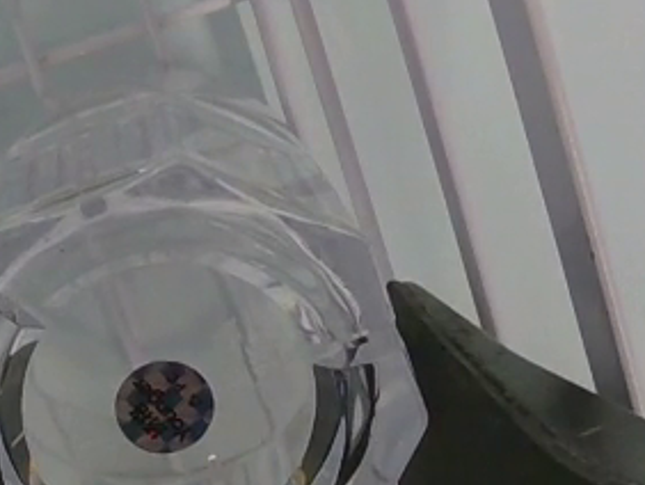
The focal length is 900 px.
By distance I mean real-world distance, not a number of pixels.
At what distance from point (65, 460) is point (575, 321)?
0.17 metres

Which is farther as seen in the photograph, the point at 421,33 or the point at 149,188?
the point at 421,33

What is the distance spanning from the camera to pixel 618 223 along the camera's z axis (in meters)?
0.24

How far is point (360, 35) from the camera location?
221mm

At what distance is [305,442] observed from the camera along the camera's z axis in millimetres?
122

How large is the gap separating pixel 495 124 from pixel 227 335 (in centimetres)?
13.5

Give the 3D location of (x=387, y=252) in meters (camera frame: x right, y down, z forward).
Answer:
(0.016, 0.002, 0.233)

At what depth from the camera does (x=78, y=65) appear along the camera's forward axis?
20.8 centimetres

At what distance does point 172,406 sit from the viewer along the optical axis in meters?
0.12

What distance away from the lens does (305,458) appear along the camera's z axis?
0.12 metres

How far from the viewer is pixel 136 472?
0.12m

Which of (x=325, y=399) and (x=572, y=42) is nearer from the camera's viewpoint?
(x=325, y=399)

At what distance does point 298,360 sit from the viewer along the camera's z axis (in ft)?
0.39

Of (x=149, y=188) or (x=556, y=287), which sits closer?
(x=149, y=188)

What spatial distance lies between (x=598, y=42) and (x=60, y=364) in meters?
0.17

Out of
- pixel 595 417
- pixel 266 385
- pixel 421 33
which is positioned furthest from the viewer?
pixel 421 33

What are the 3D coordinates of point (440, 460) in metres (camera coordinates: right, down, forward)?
(0.015, 0.028, 0.121)

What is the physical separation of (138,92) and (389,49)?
6.3 centimetres

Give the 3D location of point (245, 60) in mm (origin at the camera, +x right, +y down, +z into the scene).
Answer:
(-19, -44, 216)

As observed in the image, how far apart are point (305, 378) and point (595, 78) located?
0.15 m

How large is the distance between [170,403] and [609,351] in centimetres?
16.4

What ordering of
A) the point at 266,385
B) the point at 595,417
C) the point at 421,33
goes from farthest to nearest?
the point at 421,33
the point at 266,385
the point at 595,417

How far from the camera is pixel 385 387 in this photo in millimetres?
121
